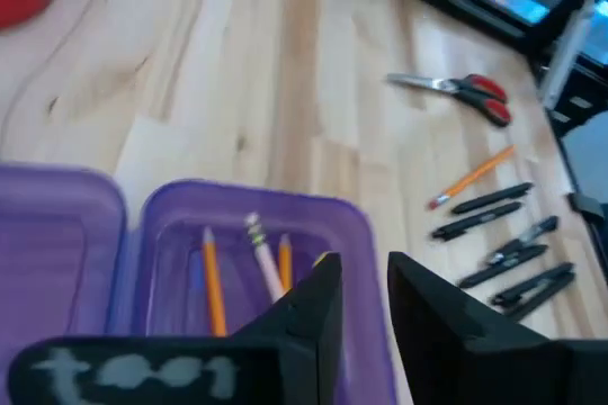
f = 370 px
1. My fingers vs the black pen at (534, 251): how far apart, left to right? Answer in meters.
About 0.191 meters right, I think.
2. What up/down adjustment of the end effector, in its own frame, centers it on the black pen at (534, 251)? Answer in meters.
The gripper's vertical error to the black pen at (534, 251), expressed in its own frame, is 0.114 meters down.
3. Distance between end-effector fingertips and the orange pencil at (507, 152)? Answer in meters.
My estimate: 0.390 meters.
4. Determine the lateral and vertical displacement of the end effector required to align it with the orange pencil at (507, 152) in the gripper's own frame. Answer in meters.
The gripper should go 0.195 meters right and 0.033 meters down.
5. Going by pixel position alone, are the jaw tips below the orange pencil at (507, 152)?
Yes.
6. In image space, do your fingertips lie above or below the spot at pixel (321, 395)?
The fingertips appear above the spot at pixel (321, 395) in the picture.
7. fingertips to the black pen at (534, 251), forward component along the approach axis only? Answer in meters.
0.235 meters from the fingertips.
